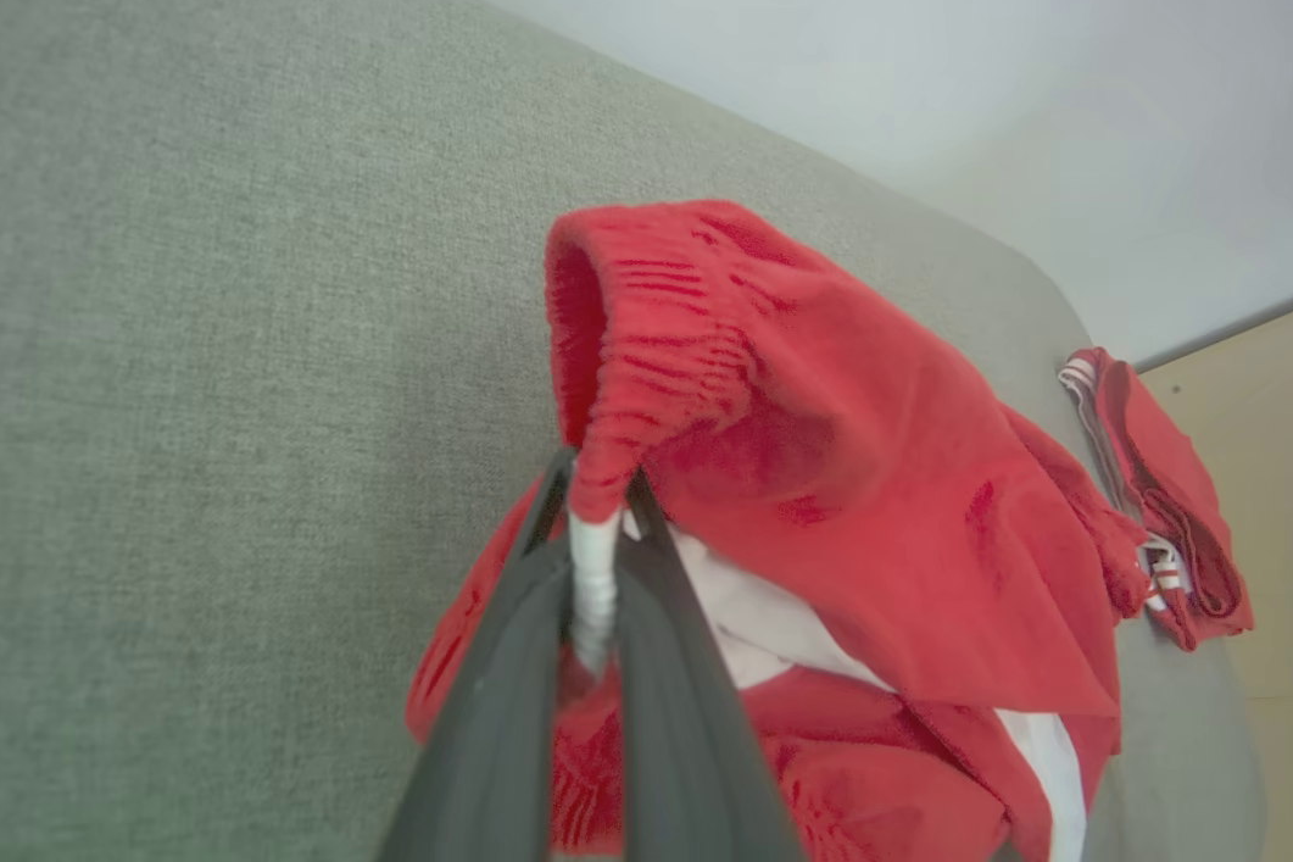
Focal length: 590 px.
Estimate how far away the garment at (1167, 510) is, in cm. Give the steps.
Physical span ≈ 18.1 cm
Edge pixels: (1106, 353), (1216, 636)
Apparent span = sqrt((1216 - 1106)^2 + (636 - 353)^2) = 304 px
Distance = focal length * physical span / apparent span = 590 * 18.1 / 304 = 35.1 cm
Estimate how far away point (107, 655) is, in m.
0.10
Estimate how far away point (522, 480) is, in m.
0.16
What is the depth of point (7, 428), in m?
0.11
